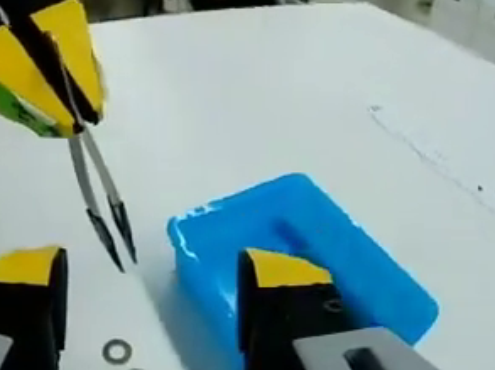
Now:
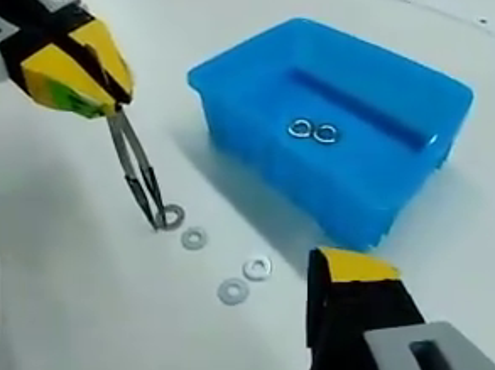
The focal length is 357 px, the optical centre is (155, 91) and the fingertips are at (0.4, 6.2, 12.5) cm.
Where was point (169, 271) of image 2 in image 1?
out of view
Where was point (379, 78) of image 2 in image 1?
[358, 267]
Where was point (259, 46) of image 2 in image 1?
[250, 201]
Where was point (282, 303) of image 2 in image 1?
out of view
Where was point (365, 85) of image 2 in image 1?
[343, 265]
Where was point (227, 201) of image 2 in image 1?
[174, 352]
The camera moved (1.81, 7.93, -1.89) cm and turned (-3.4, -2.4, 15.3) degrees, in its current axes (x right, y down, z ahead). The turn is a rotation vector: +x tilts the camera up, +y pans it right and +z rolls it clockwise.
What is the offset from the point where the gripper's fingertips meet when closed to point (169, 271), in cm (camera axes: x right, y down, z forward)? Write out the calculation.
Same point in image 1: out of view, so can't triangulate
Depth ≈ 18.4 cm
Right of the camera ≈ 0.8 cm
Down from the camera ≈ 10.1 cm
Offset = (right, down, depth) − fingertips = (0.8, 10.1, 18.4) − (0.4, 6.2, 12.5) = (0.4, 3.9, 5.9) cm
Between the fingers? no
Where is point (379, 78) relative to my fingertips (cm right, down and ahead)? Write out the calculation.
Same point in image 1: (358, 267)
Lens distortion: too large to triangulate
Depth ≈ 22.5 cm
Right of the camera ≈ 16.4 cm
Down from the camera ≈ -1.0 cm
Offset = (right, down, depth) − fingertips = (16.4, -1.0, 22.5) − (0.4, 6.2, 12.5) = (16.0, -7.2, 10.0) cm
Between the fingers? no
